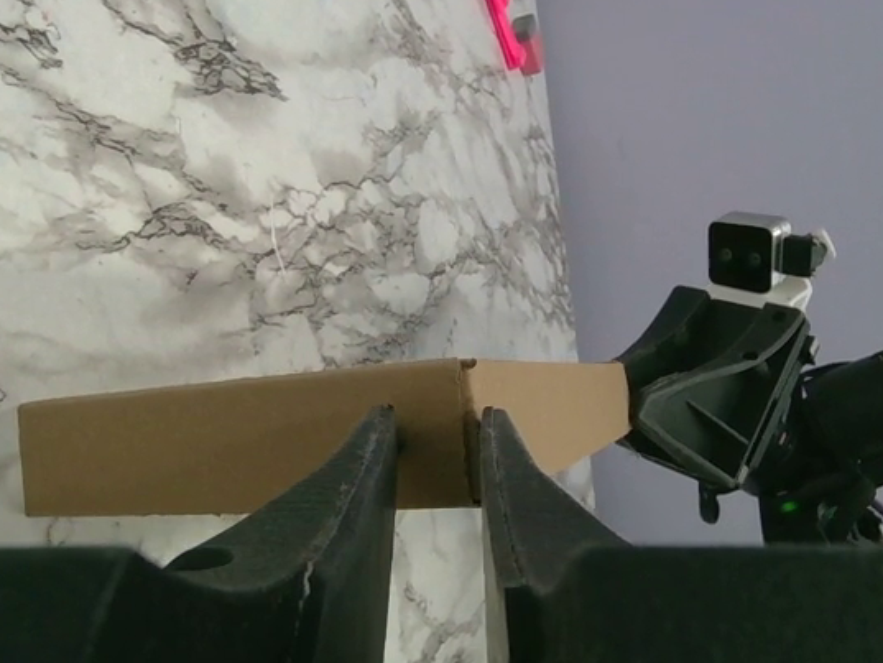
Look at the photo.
the cardboard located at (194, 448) left/right from fingers (meters):
0.060 left
fingertip plane to the cardboard (meters):
0.009
